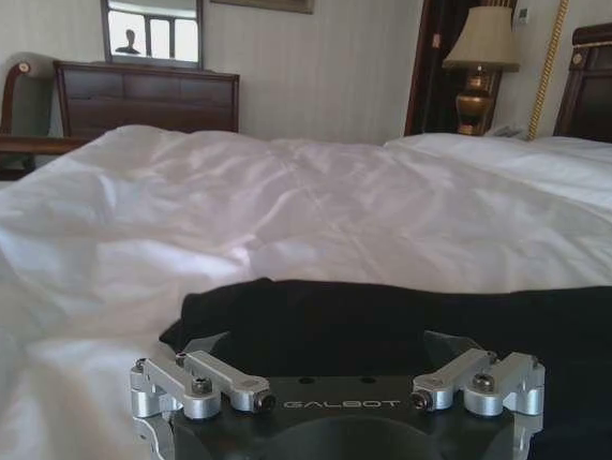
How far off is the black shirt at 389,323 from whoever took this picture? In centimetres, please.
32.3 cm
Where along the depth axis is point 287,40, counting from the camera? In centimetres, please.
343.7 cm
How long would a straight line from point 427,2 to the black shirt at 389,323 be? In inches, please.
152.0 in
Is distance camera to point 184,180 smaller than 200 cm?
Yes
